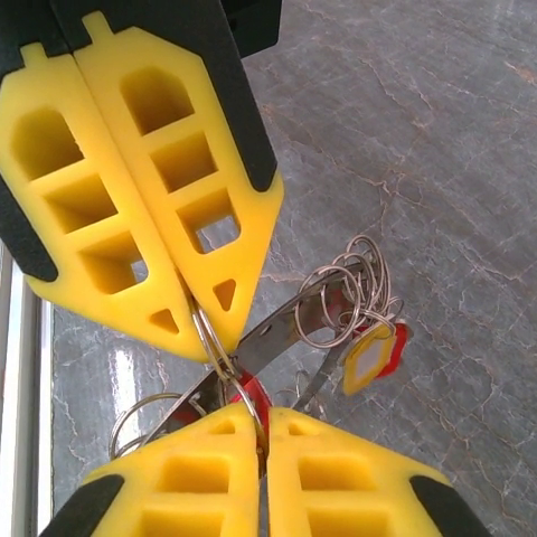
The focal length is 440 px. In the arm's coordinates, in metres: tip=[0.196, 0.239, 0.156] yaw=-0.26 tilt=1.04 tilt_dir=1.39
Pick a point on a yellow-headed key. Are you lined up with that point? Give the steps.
Yellow-headed key: at (366, 360)
Where the gripper would land if it went straight down: (305, 496)
Gap right in the image ≈ 0.028 m
Gap up in the image ≈ 0.034 m
Image right, in the arm's axes = (cos(yaw), sin(yaw)) = (cos(-0.26), sin(-0.26)) = (0.966, -0.257)
Image up, in the arm's axes = (-sin(yaw), cos(yaw)) = (0.257, 0.966)
Move = gap right × image right + gap up × image up = 0.028 × (0.966, -0.257) + 0.034 × (0.257, 0.966) = (0.036, 0.026) m
Goal = tip + move = (0.196, 0.239) + (0.036, 0.026) = (0.232, 0.265) m
Distance to move = √(0.036² + 0.026²) = 0.044 m
Lined up (within 0.02 m)? 0.044 ≥ 0.02, so no
